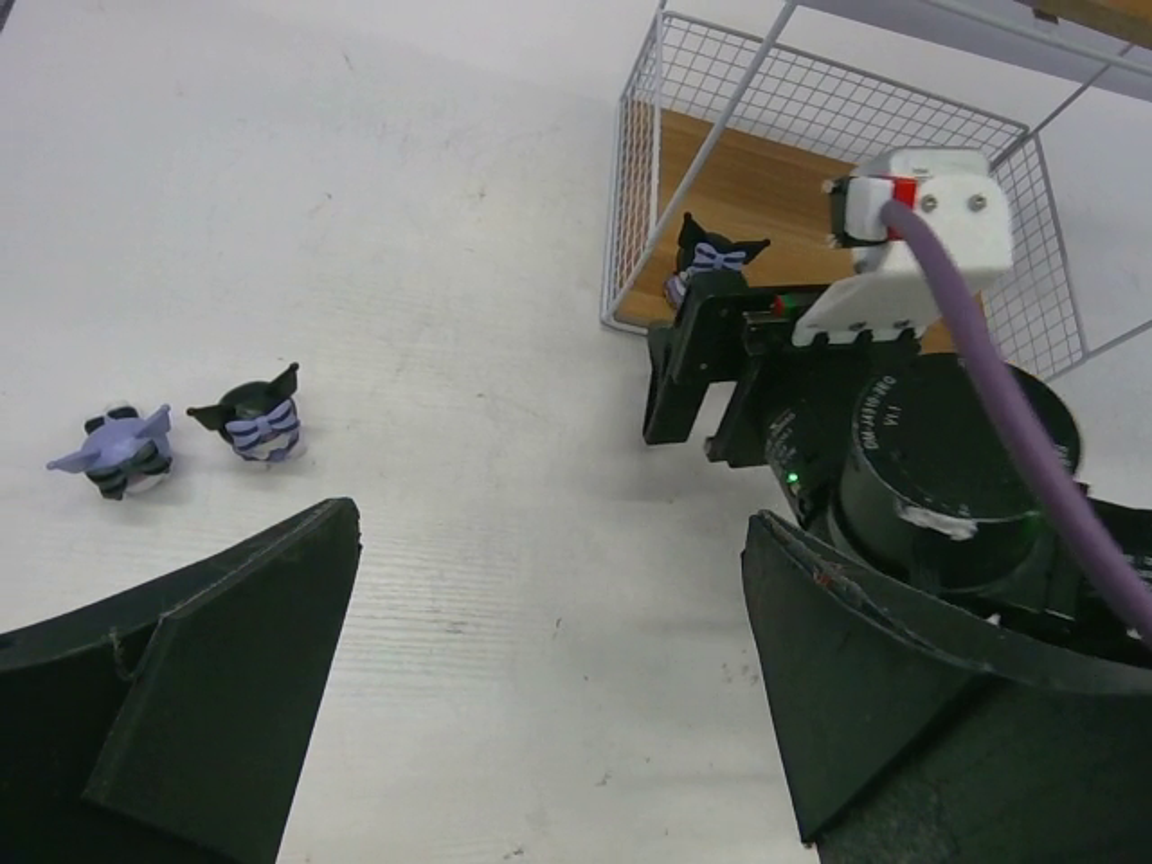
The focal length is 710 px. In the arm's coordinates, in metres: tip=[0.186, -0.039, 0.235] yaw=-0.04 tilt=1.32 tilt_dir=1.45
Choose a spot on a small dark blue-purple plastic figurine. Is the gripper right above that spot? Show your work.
Small dark blue-purple plastic figurine: at (126, 454)
Where the gripper would land: (442, 653)
Gap right in the image: about -0.148 m
Gap up in the image: about 0.072 m
Image right, in the arm's axes = (cos(yaw), sin(yaw)) = (cos(-0.04), sin(-0.04)) = (0.999, -0.040)
Image up, in the arm's axes = (-sin(yaw), cos(yaw)) = (0.040, 0.999)
Move = gap right * image right + gap up * image up = -0.148 * (0.999, -0.040) + 0.072 * (0.040, 0.999) = (-0.145, 0.078) m
New position = tip + move = (0.186, -0.039) + (-0.145, 0.078) = (0.041, 0.039) m
Distance to move = sqrt((-0.145)^2 + 0.078^2) = 0.165 m
Lined up (within 0.02 m)? 0.165 >= 0.02, so no
